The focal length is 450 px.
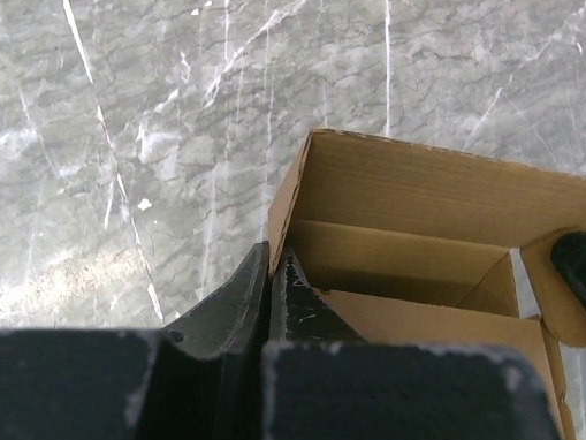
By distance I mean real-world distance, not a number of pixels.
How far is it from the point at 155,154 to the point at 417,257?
0.15 m

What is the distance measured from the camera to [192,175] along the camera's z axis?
250 millimetres

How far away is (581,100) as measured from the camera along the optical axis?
1.051 feet

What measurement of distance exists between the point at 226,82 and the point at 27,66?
0.356 ft

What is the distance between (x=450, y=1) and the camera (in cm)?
31.1

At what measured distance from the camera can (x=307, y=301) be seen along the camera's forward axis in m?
0.10

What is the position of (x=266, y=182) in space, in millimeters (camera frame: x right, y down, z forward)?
(-15, -22, 259)

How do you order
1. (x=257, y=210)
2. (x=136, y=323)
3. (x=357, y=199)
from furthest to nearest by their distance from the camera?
(x=257, y=210) > (x=136, y=323) > (x=357, y=199)

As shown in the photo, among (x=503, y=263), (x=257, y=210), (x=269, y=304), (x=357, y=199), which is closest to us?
(x=269, y=304)

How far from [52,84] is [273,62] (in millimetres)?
126

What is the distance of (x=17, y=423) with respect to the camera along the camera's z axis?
0.03m

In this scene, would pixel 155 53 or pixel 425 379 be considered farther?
pixel 155 53

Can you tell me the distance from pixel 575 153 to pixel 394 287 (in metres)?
0.21

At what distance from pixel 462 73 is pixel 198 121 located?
181 mm

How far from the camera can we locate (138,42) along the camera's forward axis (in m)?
0.26

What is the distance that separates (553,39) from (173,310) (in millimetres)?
324

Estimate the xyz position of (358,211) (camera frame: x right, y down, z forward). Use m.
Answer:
(0.023, -0.003, 0.157)

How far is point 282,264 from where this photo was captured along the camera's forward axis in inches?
4.87

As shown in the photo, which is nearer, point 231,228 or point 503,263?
point 503,263

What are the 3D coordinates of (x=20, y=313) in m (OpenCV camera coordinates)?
(-0.134, 0.046, 0.221)

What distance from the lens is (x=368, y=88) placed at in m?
0.28

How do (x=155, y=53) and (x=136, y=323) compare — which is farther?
(x=155, y=53)

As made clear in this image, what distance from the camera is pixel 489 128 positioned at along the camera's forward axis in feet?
0.98
